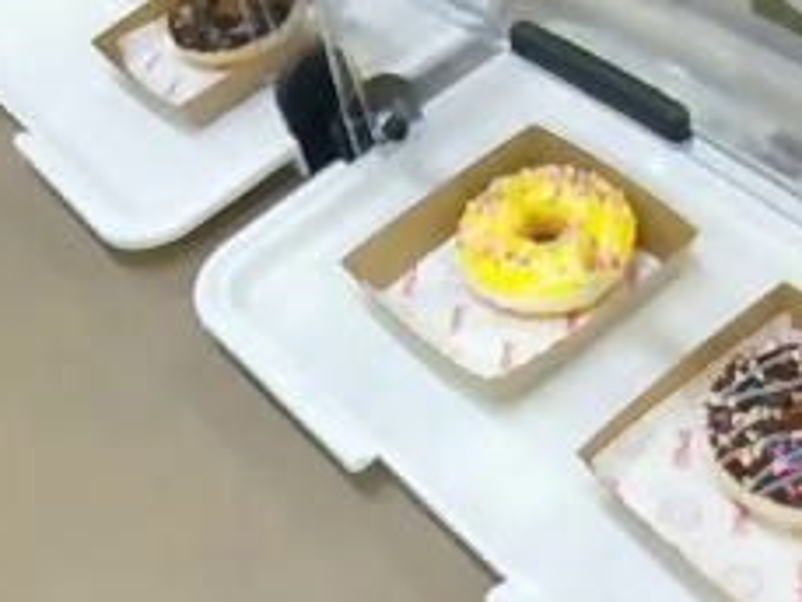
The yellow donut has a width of four inches.
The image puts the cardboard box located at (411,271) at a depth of twenty-six inches.
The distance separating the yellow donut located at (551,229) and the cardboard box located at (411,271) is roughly three inches.
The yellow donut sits twenty-five inches from the camera.
